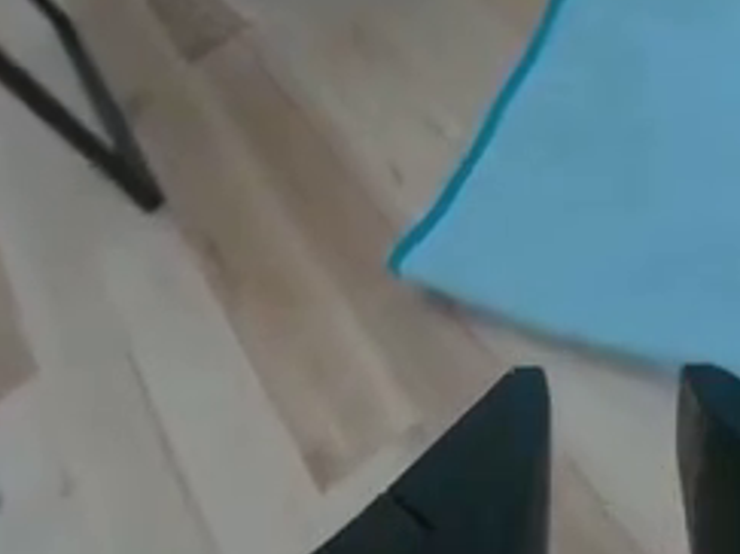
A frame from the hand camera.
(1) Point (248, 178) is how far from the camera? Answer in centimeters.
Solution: From the viewpoint of this photo, point (248, 178) is 47.4 cm away.
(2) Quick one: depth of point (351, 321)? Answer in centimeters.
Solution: From where the picture was taken, point (351, 321) is about 40.4 cm away.
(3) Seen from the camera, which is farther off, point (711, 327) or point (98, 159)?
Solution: Looking at point (711, 327) and point (98, 159), the one further back is point (98, 159).
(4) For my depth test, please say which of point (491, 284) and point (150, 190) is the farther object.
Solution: Comparing point (491, 284) with point (150, 190), the object at greater depth is point (150, 190).
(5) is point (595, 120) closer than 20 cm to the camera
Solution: no
